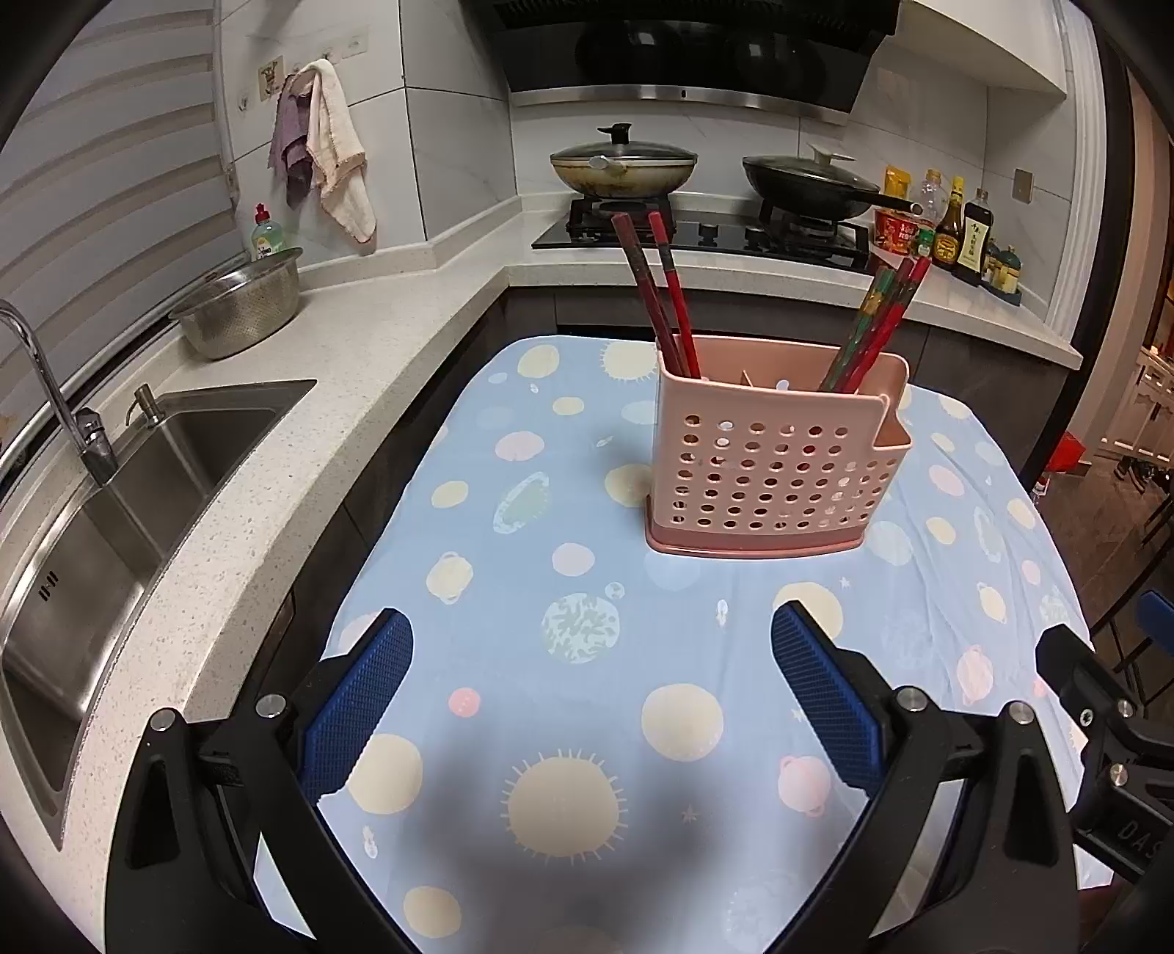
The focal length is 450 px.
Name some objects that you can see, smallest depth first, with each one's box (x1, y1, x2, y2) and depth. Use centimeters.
1. red chopstick: [611, 212, 686, 376]; 21.8 cm
2. red chopstick: [838, 256, 930, 393]; 22.2 cm
3. pink plastic utensil holder: [646, 335, 911, 558]; 26.4 cm
4. stainless steel colander: [172, 248, 302, 360]; 50.6 cm
5. white towel: [292, 59, 376, 243]; 52.2 cm
6. dish soap bottle: [251, 204, 284, 260]; 62.5 cm
7. frying pan with lid: [743, 145, 923, 222]; 67.4 cm
8. black gas stove: [532, 198, 870, 273]; 80.1 cm

